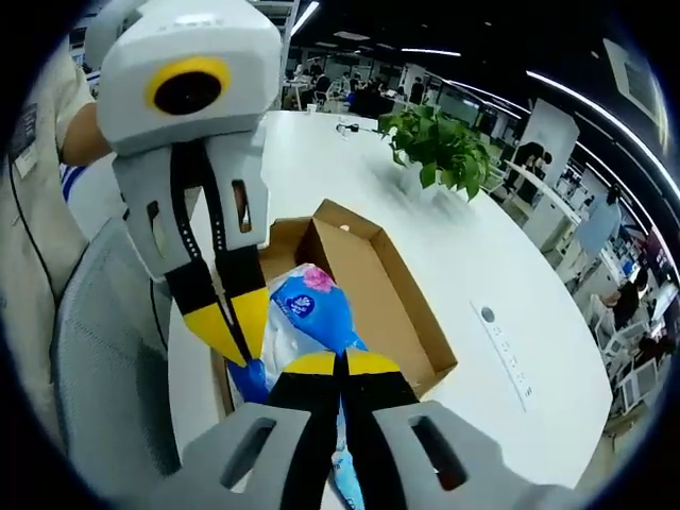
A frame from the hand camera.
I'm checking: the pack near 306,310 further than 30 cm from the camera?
No.
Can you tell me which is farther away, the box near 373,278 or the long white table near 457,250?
It would be the long white table.
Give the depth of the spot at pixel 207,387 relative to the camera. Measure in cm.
Depth: 22.2 cm.
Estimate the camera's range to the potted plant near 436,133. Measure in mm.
Approximately 475 mm.
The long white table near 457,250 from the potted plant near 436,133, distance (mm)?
Just about 308 mm.
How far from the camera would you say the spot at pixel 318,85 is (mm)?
I'd say 4301 mm.
